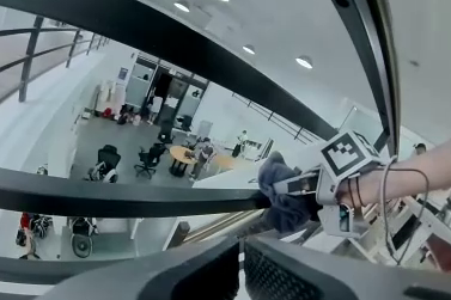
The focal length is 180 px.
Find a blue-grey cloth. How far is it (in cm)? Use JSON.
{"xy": [288, 214], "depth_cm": 34.1}
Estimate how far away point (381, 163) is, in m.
0.256
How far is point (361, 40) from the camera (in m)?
0.277
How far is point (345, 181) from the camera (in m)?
0.267
